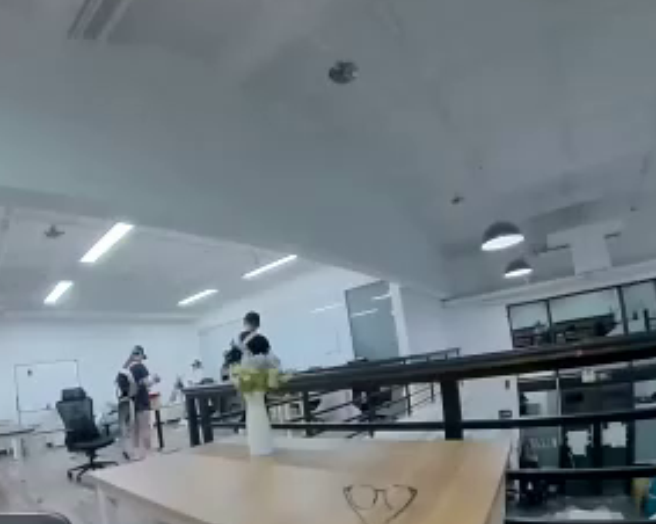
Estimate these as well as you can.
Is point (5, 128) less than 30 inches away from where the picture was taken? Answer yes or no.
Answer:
No.
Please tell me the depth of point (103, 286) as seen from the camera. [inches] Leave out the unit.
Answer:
191.8
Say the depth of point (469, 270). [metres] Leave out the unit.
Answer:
6.456
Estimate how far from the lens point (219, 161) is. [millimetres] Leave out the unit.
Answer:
2703
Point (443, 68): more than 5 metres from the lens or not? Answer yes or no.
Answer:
No.
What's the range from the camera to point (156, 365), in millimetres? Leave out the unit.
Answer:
4840
